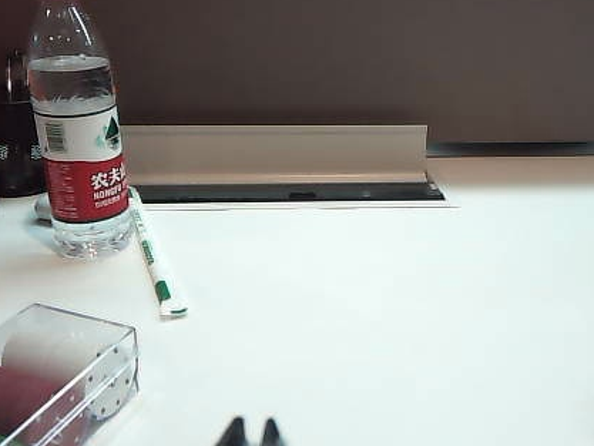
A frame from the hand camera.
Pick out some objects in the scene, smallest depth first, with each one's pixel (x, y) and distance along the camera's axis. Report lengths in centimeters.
thread spool: [57, 358], 35.2 cm
white green pen: [170, 305], 46.7 cm

